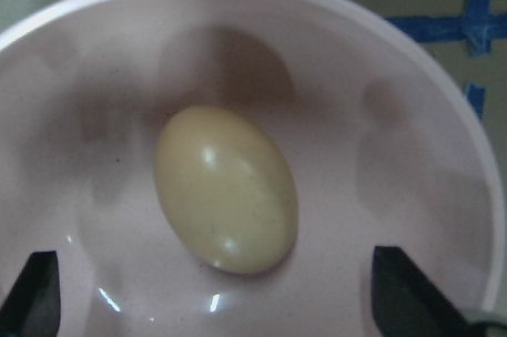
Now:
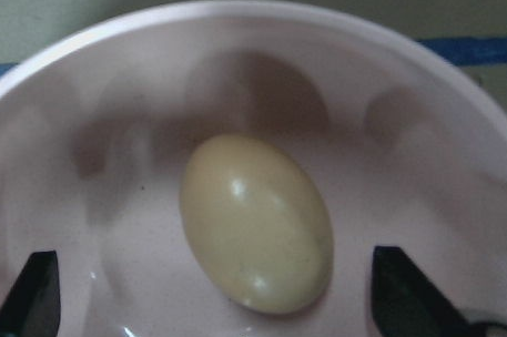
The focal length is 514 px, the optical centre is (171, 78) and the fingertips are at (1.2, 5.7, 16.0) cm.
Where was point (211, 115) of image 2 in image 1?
[184, 90]
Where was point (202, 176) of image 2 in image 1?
[175, 145]
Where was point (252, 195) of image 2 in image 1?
[222, 161]
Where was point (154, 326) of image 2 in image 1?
[130, 292]
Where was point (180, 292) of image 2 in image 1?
[154, 258]
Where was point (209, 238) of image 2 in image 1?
[182, 203]
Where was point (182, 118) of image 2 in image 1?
[156, 92]
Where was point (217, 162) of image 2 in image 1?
[190, 131]
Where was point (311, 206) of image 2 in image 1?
[277, 171]
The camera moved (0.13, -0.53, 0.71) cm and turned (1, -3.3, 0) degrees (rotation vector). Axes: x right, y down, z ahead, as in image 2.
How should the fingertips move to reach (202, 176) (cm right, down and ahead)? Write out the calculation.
Same point in image 1: (175, 145)
Lens distortion: small
Without the rotation = (175, 145) rotated by (-1, 3.3, 0) degrees = (205, 154)
Shift in y = 154 - 176 = -22 px
Pixels from centre = 154 - 78 = 76 px
Depth = (focal length · move down - pixels from centre · move ahead) / shift = (514 · (-0.53) - 76 · 0.71) / (-22) = (-272.42 - 53.96) / (-22) = -326.38 / (-22) = 14.8 cm
Right of the camera = (x - centre x) · depth / focal length = (202 - 171) · 14.8 / 514 = 0.9 cm
Down from the camera = (y - centre y) · depth / focal length = (176 - 78) · 14.8 / 514 = 2.8 cm
From the fingertips = (right, down, depth) - fingertips = (0.9, 2.8, 14.8) - (1.2, 5.7, 16.0) = (-0.3, -2.9, -1.2) cm
Between the fingers? no
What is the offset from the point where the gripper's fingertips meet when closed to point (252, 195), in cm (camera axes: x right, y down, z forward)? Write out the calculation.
Same point in image 1: (222, 161)
Lens distortion: small
Without the rotation = (222, 161) rotated by (-1, 3.3, 0) degrees = (252, 171)
Shift in y = 171 - 195 = -24 px
Pixels from centre = 171 - 78 = 93 px
Depth = (focal length · move down - pixels from centre · move ahead) / shift = (514 · (-0.53) - 93 · 0.71) / (-24) = (-272.42 - 66.03) / (-24) = -338.45 / (-24) = 14.1 cm
Right of the camera = (x - centre x) · depth / focal length = (252 - 171) · 14.1 / 514 = 2.2 cm
Down from the camera = (y - centre y) · depth / focal length = (195 - 78) · 14.1 / 514 = 3.2 cm
From the fingertips = (right, down, depth) - fingertips = (2.2, 3.2, 14.1) - (1.2, 5.7, 16.0) = (1.0, -2.5, -1.9) cm
Between the fingers? no
